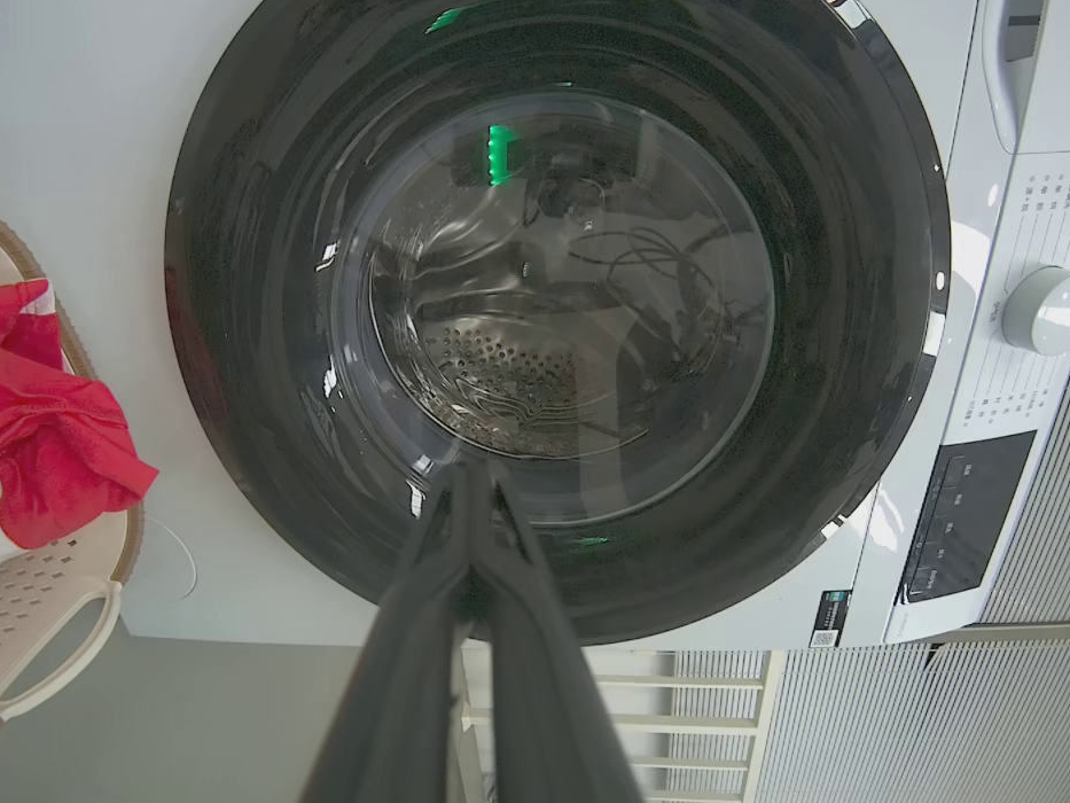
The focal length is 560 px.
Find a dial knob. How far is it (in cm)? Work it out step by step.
Pixel: (1051, 313)
Edges: (1038, 352), (1064, 270)
Apparent size = √((1064 − 1038)² + (352 − 270)²) = 86 px
Actual size ≈ 4.7 cm
Distance = focal length × actual size ÷ apparent size = 560 × 4.7 ÷ 86 = 30.6 cm
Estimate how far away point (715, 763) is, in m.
1.623
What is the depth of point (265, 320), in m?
0.345
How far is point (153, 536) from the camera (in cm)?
47.0
